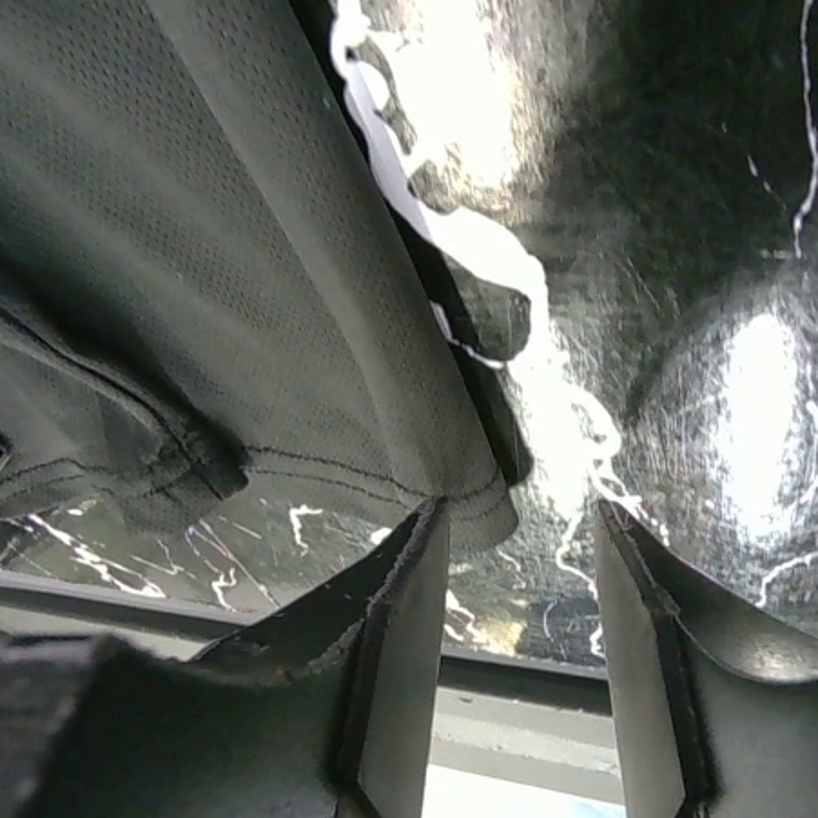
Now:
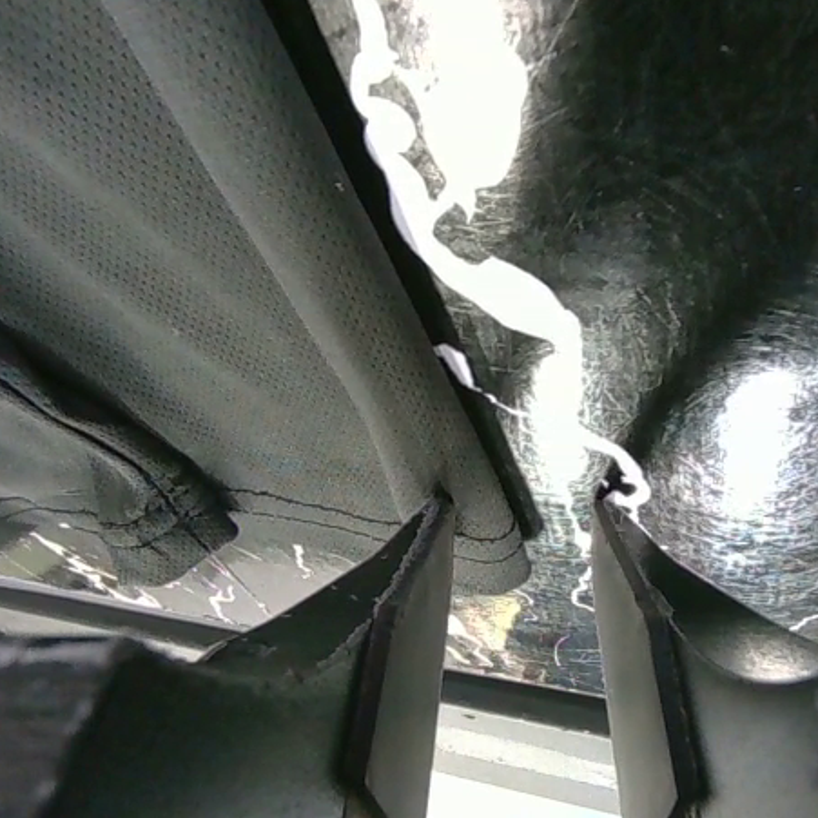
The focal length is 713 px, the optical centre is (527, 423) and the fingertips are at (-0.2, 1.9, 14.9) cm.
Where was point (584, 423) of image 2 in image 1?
[555, 371]
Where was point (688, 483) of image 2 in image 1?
[654, 428]
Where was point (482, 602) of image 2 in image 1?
[472, 570]
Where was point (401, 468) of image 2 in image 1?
[394, 419]
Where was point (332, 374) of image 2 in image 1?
[330, 316]
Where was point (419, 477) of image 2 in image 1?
[411, 429]
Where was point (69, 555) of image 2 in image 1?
[77, 545]
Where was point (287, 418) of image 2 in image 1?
[288, 366]
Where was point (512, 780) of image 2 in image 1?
[510, 770]
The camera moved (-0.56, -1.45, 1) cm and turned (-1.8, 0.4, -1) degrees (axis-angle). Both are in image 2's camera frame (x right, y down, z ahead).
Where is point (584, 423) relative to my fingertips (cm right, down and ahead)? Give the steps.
Same point in image 1: (555, 371)
Lens distortion: small
Corrected for the turn = (555, 371) rotated by (1.8, -0.4, 1) degrees = (551, 349)
Parallax in y = 349 - 423 = -74 px
Pixels from centre = 349 - 423 = -74 px
Depth = (focal length * move down - pixels from centre * move ahead) / parallax = (713 * (-1.45) - (-74) * 1) / (-74) = (-1033.85 - (-74)) / (-74) = -959.85 / (-74) = 13.0 cm
Right of the camera = (x - centre x) * depth / focal length = (584 - 527) * 13.0 / 713 = 1.0 cm
Down from the camera = (y - centre y) * depth / focal length = (423 - 423) * 13.0 / 713 = 0.0 cm
Offset = (right, down, depth) - fingertips = (1.0, 0.0, 13.0) - (-0.2, 1.9, 14.9) = (1.2, -1.9, -1.9) cm
Between the fingers? no
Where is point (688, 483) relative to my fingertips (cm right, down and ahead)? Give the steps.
Same point in image 1: (654, 428)
Lens distortion: small
Corrected for the turn = (654, 428) rotated by (1.8, -0.4, 1) degrees = (649, 408)
Parallax in y = 408 - 483 = -75 px
Pixels from centre = 408 - 423 = -15 px
Depth = (focal length * move down - pixels from centre * move ahead) / parallax = (713 * (-1.45) - (-15) * 1) / (-75) = (-1033.85 - (-15)) / (-75) = -1018.85 / (-75) = 13.6 cm
Right of the camera = (x - centre x) * depth / focal length = (688 - 527) * 13.6 / 713 = 3.1 cm
Down from the camera = (y - centre y) * depth / focal length = (483 - 423) * 13.6 / 713 = 1.1 cm
Offset = (right, down, depth) - fingertips = (3.1, 1.1, 13.6) - (-0.2, 1.9, 14.9) = (3.3, -0.8, -1.3) cm
Between the fingers? maybe
